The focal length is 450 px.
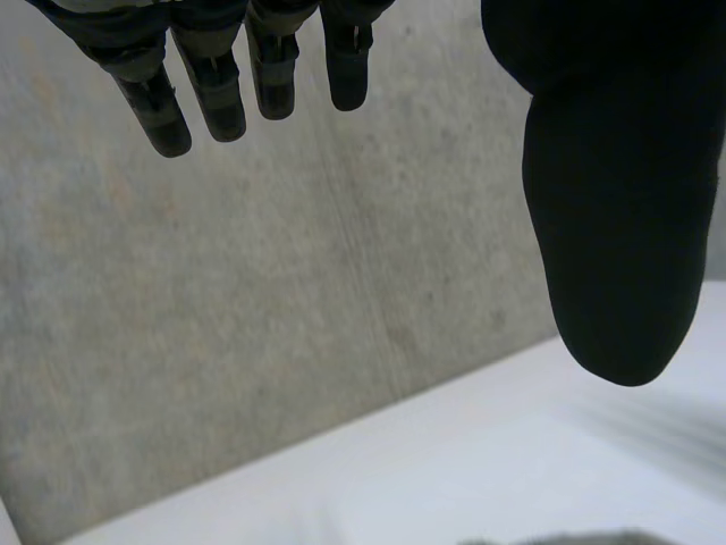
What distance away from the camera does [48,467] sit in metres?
0.608

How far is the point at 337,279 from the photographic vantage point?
70.2cm

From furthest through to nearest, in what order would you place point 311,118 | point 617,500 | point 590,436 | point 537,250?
point 537,250, point 311,118, point 590,436, point 617,500

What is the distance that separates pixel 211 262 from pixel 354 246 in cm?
21.7

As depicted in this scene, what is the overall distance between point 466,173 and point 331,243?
0.858 feet

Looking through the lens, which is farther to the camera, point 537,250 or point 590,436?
point 537,250

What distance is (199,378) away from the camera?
653 mm

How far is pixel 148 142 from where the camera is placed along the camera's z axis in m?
0.618

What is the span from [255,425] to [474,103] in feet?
2.070

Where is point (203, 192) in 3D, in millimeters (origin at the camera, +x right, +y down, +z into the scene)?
(-232, -121, 642)

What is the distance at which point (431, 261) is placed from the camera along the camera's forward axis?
2.439 feet

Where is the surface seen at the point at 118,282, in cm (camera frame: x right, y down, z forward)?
(-34.3, 0.8, 61.8)

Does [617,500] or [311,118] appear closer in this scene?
[617,500]

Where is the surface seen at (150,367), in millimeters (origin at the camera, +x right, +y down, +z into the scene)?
(-306, 130, 635)

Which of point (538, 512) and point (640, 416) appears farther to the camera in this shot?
point (640, 416)

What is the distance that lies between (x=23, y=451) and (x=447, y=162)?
0.751 metres

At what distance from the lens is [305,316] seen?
0.691 m

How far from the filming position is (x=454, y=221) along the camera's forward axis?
750 millimetres

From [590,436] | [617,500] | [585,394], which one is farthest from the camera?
[585,394]

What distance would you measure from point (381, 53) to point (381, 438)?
587 millimetres

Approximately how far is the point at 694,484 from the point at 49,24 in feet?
2.917

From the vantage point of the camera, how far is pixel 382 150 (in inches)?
27.96

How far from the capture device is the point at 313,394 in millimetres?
701
